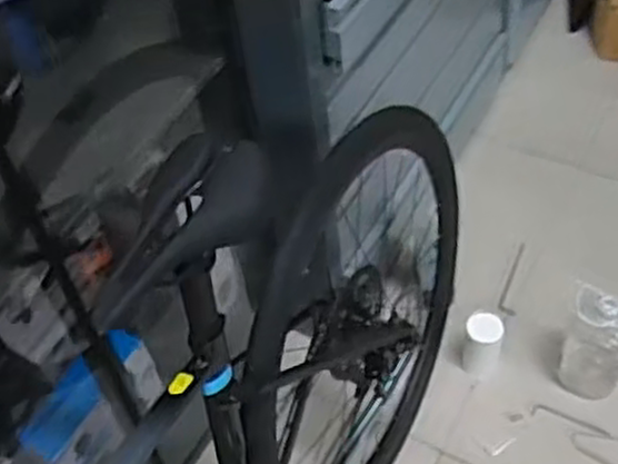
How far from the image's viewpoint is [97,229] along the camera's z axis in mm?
1429

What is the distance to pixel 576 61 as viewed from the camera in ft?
6.570

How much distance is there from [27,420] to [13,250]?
33.9 cm

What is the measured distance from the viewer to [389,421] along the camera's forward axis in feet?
4.888

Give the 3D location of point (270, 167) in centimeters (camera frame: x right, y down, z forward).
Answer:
(-5.5, -9.3, 123.8)

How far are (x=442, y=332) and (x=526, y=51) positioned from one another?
2.614 feet

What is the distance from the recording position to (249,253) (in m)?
1.521

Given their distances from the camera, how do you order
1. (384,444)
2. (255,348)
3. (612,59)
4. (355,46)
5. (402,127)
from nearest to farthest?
(255,348), (355,46), (402,127), (384,444), (612,59)

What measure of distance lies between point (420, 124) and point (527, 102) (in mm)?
775

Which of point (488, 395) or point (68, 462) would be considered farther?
point (488, 395)

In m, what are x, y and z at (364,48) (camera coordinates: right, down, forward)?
(0.078, -0.259, 1.206)

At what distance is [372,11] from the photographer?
1.182 meters

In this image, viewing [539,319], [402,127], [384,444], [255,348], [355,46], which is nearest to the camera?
[255,348]

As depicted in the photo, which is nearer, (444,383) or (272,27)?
(272,27)

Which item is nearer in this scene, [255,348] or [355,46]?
[255,348]

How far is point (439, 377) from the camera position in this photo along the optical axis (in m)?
1.560

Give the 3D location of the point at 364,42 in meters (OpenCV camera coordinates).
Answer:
(0.077, -0.265, 1.198)

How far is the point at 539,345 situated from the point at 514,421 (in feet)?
0.591

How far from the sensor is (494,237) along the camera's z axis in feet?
5.598

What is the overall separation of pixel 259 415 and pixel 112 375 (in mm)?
225

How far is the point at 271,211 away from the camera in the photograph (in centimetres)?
125.3

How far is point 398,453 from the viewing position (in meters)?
1.496

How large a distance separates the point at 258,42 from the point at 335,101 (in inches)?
5.69
